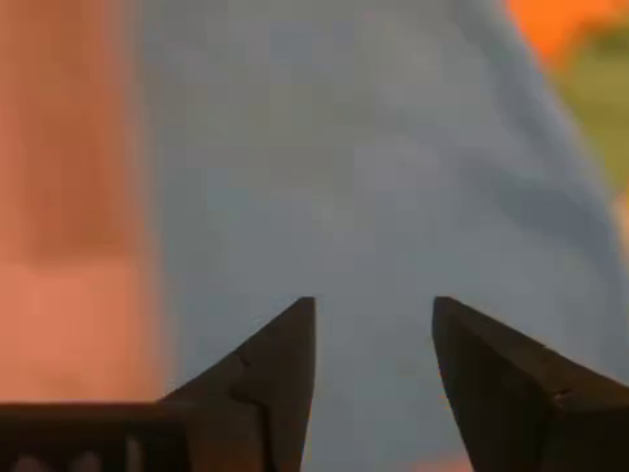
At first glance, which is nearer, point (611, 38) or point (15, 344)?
point (15, 344)

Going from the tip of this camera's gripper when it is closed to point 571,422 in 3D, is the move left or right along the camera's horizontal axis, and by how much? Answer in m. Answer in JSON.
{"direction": "right", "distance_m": 0.017}

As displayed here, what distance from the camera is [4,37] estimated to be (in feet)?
0.698

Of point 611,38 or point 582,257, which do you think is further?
point 611,38

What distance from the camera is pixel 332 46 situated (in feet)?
0.731

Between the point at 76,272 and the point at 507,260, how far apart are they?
18.9 cm

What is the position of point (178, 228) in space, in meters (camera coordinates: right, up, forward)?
(-0.060, 0.003, 0.191)

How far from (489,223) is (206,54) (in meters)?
0.163

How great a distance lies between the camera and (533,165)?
0.672ft

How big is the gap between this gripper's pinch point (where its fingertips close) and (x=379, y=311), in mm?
79

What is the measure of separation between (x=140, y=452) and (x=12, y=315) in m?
0.178

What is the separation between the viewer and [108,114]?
0.204 m

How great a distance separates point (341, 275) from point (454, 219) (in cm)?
6.1

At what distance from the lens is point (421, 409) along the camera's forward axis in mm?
174

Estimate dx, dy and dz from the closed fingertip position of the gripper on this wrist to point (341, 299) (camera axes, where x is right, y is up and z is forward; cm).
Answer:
(-0.4, -0.9, 7.7)

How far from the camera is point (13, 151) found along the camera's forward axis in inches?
7.74

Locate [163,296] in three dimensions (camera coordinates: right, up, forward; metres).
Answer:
(-0.063, -0.026, 0.182)

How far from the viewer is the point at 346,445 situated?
169 mm

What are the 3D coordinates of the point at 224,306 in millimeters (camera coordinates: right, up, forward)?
(-38, -30, 182)

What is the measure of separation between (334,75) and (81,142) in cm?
12.5

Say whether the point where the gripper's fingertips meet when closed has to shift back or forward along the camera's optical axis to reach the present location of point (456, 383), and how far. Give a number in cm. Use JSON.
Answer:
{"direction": "back", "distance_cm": 2.0}

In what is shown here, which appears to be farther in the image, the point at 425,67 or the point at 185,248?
the point at 425,67

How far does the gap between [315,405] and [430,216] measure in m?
0.099

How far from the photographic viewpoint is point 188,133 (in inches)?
8.02

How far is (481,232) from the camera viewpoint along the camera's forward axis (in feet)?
0.646
